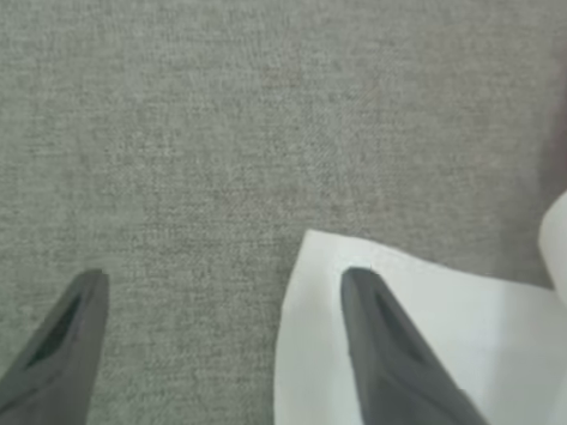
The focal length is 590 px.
Pixel (482, 16) is at a depth of 17.3 cm.
Between pixel (365, 4) and pixel (109, 110), the nearer to the camera turns out to be pixel (109, 110).
In the real scene, pixel (88, 175) and pixel (375, 23) are separated by 8.7 cm, point to point.
